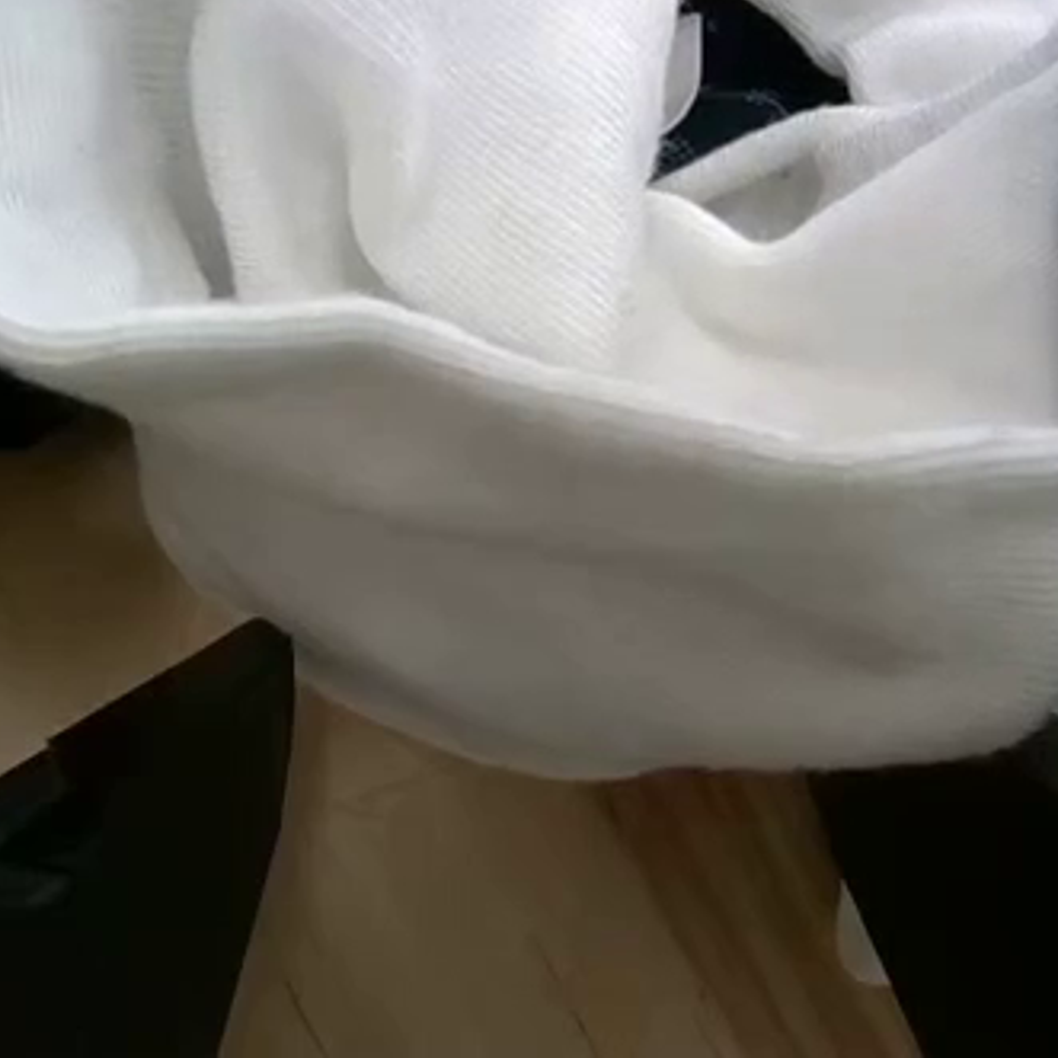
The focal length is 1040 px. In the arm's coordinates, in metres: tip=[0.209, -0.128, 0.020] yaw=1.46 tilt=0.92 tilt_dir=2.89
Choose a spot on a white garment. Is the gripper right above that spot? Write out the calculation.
White garment: pixel (660, 484)
Spot straight below the gripper: (539, 673)
Offset right in the picture ≈ -0.007 m, ignoring height (the point only appears right of the landing spot because of the viewpoint)
Offset up in the picture ≈ -0.009 m, ignoring height (the point only appears above the landing spot because of the viewpoint)
Picture right, in the arm's axes = (cos(yaw), sin(yaw)) = (cos(1.46), sin(1.46)) = (0.111, 0.994)
Picture up, in the arm's axes = (-sin(yaw), cos(yaw)) = (-0.994, 0.111)
Move = offset right * picture right + offset up * picture up = -0.007 * (0.111, 0.994) + (-0.009) * (-0.994, 0.111) = (0.008, -0.008) m
Target = tip + move = (0.209, -0.128) + (0.008, -0.008) = (0.217, -0.136) m
Distance to move = sqrt(0.008^2 + (-0.008)^2) = 0.011 m
Lined up (within 0.02 m)? 0.011 < 0.02, so yes
